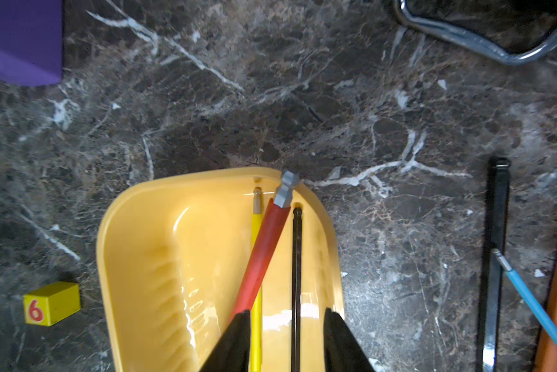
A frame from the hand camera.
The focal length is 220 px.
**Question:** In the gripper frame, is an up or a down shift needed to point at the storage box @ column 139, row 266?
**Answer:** down

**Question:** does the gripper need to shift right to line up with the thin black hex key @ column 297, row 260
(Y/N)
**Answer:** Y

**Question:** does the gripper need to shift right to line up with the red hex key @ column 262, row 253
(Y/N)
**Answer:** N

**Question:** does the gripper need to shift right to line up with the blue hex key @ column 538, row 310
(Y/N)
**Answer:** Y

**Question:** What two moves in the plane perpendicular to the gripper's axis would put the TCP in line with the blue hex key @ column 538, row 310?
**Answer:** right: 189 mm and down: 54 mm

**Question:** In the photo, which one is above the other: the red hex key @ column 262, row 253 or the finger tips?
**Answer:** the red hex key @ column 262, row 253

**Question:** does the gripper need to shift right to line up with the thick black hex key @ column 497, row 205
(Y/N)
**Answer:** Y

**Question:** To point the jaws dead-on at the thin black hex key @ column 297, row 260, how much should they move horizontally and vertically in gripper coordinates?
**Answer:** right: 11 mm and down: 47 mm

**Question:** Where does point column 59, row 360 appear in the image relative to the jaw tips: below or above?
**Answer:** below

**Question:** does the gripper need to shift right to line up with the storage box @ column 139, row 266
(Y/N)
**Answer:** N

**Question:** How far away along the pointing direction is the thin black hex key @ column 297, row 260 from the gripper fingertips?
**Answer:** 87 mm

